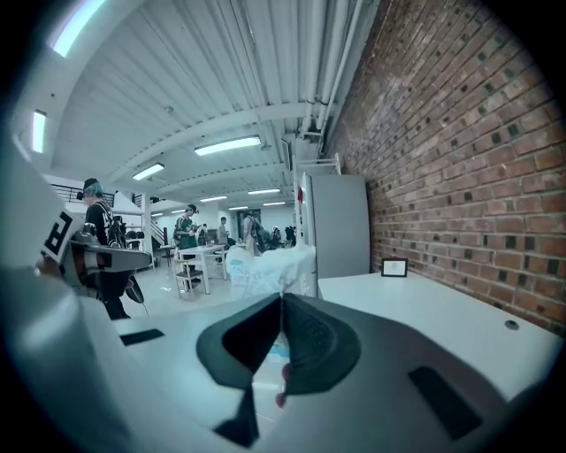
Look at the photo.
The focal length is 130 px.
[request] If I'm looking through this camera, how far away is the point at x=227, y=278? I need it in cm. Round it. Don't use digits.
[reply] Two hundred seventy-seven centimetres
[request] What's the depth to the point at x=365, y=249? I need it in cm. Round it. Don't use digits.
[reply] One hundred five centimetres
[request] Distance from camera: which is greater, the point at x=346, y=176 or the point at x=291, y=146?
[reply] The point at x=291, y=146
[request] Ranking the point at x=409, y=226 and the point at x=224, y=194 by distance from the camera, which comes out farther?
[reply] The point at x=224, y=194
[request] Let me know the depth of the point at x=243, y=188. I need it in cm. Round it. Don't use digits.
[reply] Four hundred one centimetres
